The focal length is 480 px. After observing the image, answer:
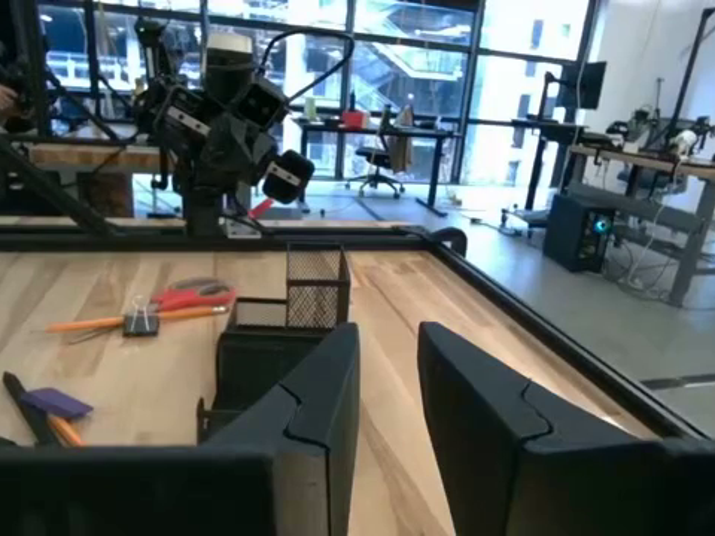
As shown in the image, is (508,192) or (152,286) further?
(508,192)

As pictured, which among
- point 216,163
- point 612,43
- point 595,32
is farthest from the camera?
point 595,32

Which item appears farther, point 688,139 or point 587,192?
point 587,192

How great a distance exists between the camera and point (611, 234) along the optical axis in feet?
11.169

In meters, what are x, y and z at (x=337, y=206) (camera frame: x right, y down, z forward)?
(-0.175, -0.530, 4.170)

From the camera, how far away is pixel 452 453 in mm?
85

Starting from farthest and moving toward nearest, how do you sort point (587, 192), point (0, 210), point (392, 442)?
1. point (587, 192)
2. point (0, 210)
3. point (392, 442)

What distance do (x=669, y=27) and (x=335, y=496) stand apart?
4.723 m

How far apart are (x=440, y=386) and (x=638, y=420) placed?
41.5 cm

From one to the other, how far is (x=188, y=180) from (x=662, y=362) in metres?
2.388

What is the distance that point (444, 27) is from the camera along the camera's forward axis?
14.069ft

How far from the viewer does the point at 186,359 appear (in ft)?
1.473

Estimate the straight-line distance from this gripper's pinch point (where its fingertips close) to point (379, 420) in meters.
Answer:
0.300

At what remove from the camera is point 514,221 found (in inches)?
174.32

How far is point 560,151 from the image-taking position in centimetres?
415.4

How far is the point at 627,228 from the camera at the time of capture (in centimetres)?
339.5

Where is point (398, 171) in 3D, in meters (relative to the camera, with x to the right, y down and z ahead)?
(0.377, -0.891, 4.514)

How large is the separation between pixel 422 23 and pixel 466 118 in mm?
921

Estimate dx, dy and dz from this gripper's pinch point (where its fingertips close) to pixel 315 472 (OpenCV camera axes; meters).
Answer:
(-0.013, 0.002, -0.062)

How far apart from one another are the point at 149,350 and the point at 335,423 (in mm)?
442

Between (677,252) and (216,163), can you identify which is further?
(677,252)

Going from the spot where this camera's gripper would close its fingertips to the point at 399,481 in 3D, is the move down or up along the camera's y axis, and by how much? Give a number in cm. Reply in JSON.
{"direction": "down", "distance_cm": 12.8}

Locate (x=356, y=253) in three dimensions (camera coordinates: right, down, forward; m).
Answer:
(-0.002, -0.023, 0.786)

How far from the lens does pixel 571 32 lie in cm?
438.4

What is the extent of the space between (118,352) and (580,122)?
14.302 feet

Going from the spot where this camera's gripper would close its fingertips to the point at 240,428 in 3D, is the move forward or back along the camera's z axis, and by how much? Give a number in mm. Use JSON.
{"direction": "back", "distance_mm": 47}

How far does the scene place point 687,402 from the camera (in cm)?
198.8
